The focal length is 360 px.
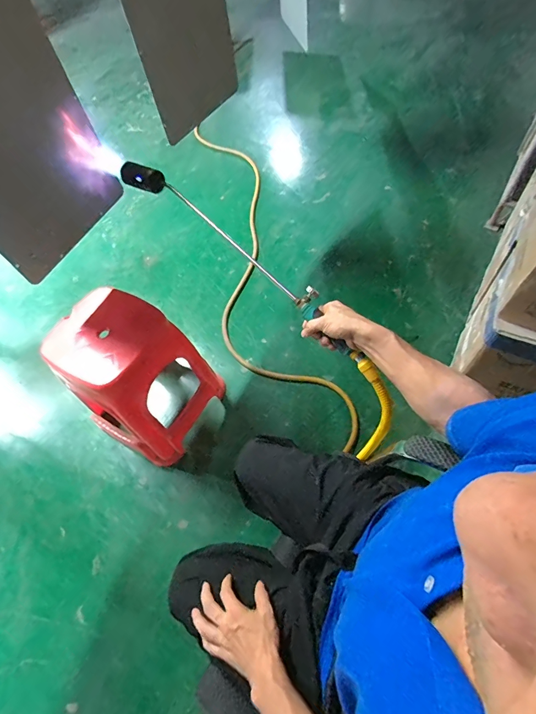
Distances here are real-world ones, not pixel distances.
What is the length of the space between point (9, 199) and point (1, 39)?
274 millimetres

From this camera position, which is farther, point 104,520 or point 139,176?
point 104,520

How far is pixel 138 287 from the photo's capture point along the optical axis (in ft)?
5.312

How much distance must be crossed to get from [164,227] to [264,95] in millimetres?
1357

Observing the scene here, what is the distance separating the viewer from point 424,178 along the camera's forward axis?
5.872 ft

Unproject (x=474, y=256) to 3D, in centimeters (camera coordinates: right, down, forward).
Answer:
(83.7, -40.7, 147.7)

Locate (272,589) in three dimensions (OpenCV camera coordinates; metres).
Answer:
(0.008, 0.396, 0.619)

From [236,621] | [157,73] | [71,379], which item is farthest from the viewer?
[157,73]

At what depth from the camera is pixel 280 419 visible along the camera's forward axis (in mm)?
1288

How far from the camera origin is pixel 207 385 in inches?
49.55

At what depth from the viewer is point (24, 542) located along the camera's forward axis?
114.3cm

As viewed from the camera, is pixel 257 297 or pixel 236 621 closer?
pixel 236 621

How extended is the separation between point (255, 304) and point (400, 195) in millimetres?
870

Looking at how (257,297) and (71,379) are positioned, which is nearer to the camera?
(71,379)

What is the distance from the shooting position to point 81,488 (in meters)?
1.198

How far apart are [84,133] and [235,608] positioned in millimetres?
1033

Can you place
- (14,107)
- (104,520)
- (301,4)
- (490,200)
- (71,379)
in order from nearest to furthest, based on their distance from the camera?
(14,107)
(71,379)
(104,520)
(301,4)
(490,200)

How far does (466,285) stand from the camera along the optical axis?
1.421m

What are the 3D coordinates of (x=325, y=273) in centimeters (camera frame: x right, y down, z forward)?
(23.8, -34.8, 151.1)

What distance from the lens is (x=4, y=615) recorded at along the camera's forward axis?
41.55 inches

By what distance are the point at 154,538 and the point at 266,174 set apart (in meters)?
1.797

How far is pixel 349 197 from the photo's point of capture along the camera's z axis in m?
1.722

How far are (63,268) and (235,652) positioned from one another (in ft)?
5.620
